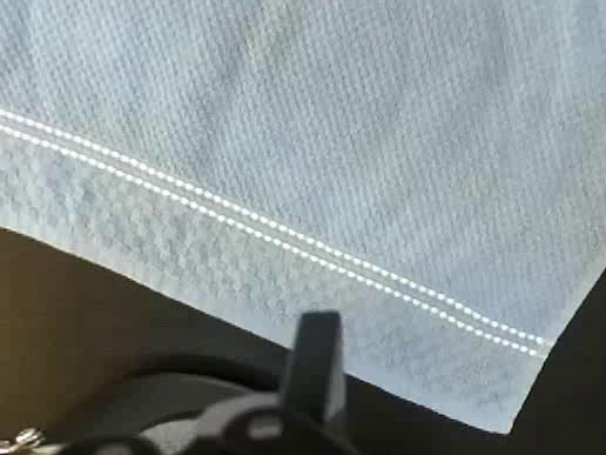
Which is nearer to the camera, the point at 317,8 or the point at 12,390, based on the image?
the point at 317,8

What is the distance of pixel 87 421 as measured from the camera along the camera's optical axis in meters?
0.53

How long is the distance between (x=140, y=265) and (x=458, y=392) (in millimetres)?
196

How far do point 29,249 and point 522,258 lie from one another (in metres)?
0.28

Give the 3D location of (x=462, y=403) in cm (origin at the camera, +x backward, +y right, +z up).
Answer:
(-48.0, 9.1, -10.0)

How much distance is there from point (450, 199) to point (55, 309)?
0.25m

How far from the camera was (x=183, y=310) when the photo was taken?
0.51m

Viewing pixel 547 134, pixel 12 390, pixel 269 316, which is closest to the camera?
pixel 547 134

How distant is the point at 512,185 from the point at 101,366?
0.27m

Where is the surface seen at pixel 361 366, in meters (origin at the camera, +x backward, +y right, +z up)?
(-0.491, 0.034, -0.080)

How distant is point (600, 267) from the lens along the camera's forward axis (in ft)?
1.44

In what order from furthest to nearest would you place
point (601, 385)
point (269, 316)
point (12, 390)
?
point (12, 390) > point (269, 316) > point (601, 385)

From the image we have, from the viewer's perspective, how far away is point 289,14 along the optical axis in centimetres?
44.7

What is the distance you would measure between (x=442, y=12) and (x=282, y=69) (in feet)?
0.29

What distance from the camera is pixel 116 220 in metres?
0.51

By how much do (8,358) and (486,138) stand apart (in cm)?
32.1

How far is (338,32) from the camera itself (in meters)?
0.44

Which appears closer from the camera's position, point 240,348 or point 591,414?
point 591,414

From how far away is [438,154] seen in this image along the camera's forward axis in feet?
1.47

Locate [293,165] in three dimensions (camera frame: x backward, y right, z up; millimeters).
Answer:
(-469, -4, 33)

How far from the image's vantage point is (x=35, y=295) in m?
0.54

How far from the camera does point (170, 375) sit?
51.7 cm

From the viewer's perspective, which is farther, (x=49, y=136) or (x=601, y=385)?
(x=49, y=136)
